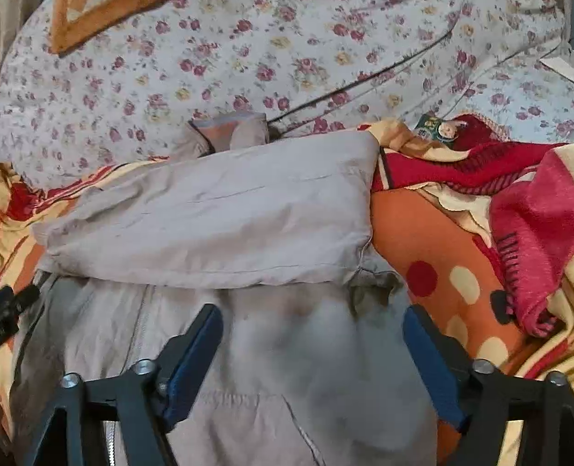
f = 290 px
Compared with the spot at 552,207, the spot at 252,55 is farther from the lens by 226 mm.
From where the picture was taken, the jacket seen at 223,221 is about 233 mm away.
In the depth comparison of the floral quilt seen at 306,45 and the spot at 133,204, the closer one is the spot at 133,204.
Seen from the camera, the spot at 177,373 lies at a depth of 71 mm.
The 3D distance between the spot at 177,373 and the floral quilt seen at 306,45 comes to 442 mm.
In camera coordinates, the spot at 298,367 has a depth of 169 mm.
